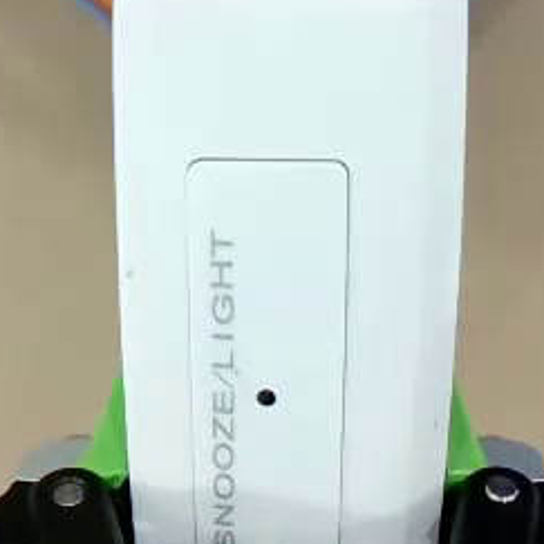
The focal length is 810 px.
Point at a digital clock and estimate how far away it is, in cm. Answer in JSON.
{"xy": [289, 189], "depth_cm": 10.1}
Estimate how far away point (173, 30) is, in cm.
9.9
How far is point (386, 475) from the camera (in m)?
0.105
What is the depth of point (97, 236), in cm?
39.1
